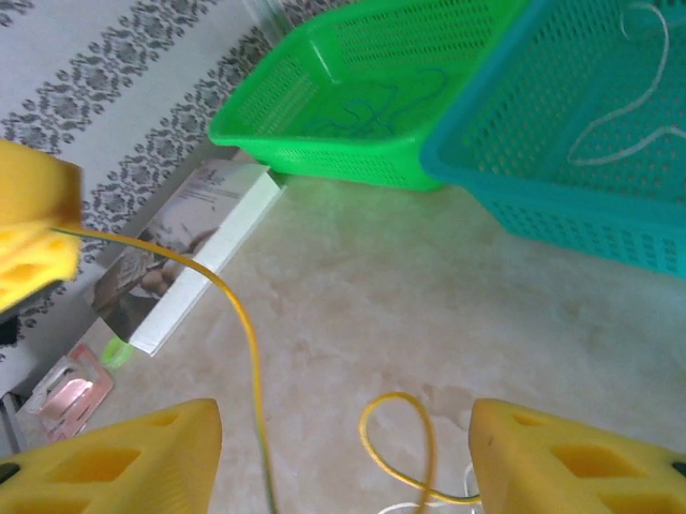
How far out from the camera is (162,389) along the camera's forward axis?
0.450 m

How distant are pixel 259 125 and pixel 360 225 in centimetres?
26.1

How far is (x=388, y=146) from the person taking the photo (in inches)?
13.60

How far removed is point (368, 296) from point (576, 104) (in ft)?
0.853

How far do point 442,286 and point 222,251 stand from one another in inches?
11.20

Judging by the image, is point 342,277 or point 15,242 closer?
point 15,242

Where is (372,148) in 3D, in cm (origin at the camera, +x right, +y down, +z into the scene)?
(2.5, -9.5, 35.4)

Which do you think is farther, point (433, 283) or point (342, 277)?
point (342, 277)

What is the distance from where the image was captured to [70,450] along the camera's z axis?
6.8 cm

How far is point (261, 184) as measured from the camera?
535 millimetres

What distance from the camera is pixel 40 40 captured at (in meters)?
0.542

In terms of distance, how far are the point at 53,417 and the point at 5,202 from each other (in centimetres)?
52.7

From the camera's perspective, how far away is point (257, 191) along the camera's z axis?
1.756ft

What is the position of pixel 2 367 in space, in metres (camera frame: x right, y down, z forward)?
(-0.485, 0.151, 0.593)

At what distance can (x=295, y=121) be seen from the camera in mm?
639

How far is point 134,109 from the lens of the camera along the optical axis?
639 mm

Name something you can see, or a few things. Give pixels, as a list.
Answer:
- pale wire (614,156)
- yellow cable (243,311)

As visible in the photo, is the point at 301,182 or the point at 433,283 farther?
the point at 301,182
